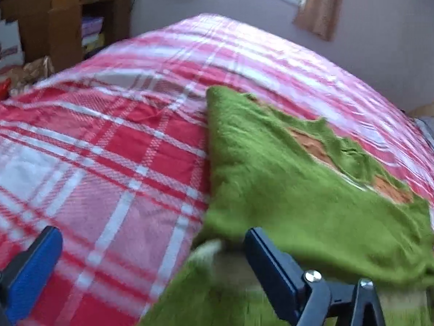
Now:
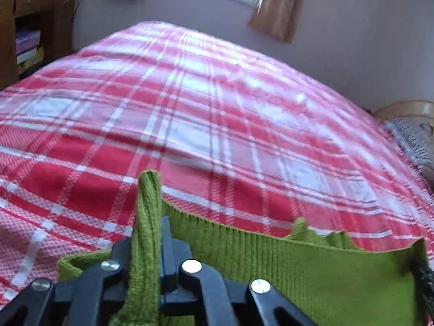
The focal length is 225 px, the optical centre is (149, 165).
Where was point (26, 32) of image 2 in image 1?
[90, 18]
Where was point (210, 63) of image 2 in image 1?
[261, 46]
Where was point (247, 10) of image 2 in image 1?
[291, 8]
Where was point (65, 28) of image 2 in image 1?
[124, 17]
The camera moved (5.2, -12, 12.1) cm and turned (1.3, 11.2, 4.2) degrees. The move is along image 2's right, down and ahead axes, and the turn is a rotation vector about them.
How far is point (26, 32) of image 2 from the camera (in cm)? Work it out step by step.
Same point in image 1: (90, 18)
Lens distortion: too large to triangulate
Depth by eye ~ 121.5 cm
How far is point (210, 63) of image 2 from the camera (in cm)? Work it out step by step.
Same point in image 1: (261, 46)
Lens distortion: too large to triangulate
Depth by eye ~ 49.8 cm
